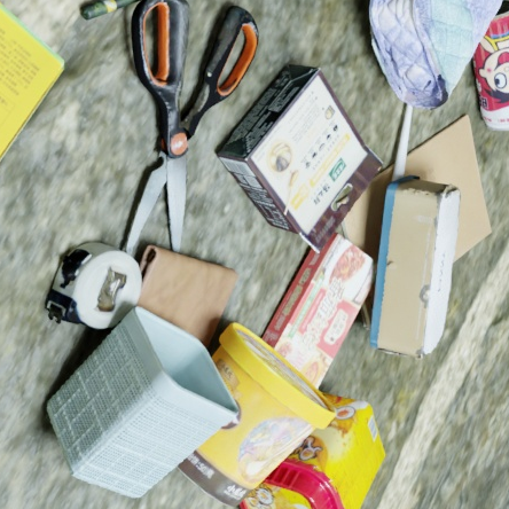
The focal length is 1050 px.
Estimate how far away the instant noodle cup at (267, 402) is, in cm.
89.4
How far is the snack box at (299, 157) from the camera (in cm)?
94.3
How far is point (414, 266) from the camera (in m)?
1.008
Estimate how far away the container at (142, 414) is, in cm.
81.5
